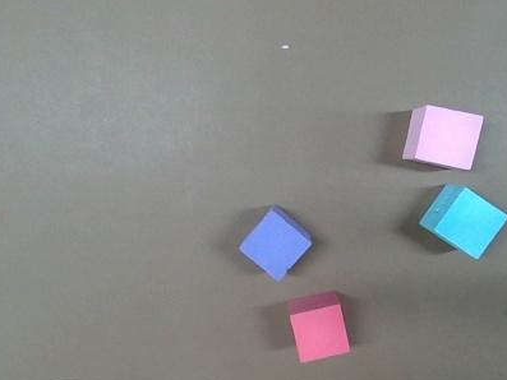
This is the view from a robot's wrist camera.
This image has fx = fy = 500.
[request] In the camera image, is it false that the pinkish-red block near (318, 319) isn't on the purple block near (442, 134)'s left?
a: yes b: no
[reply] a
[request] If a flashlight at the pinkish-red block near (318, 319) were aimed straight at the purple block near (442, 134), which way across the photo would its beam point, left or right?
a: right b: left
[reply] a
[request] Suppose the wrist-camera picture is spun 180 degrees. Of the purple block near (442, 134) or the pinkish-red block near (318, 319), which ends up closer to the image's bottom?
a: the purple block b: the pinkish-red block
[reply] a
